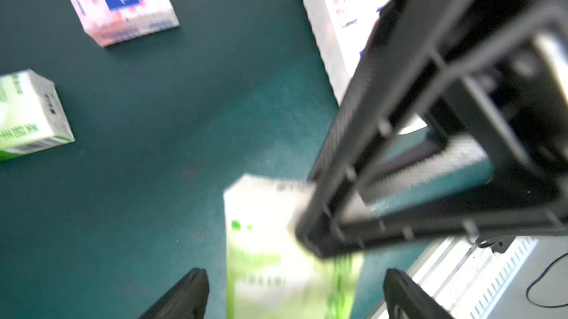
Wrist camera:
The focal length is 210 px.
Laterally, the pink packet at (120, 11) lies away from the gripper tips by 15.3 cm to the left.
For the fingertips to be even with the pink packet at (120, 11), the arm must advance 15.5 cm.
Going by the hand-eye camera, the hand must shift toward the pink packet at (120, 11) up.
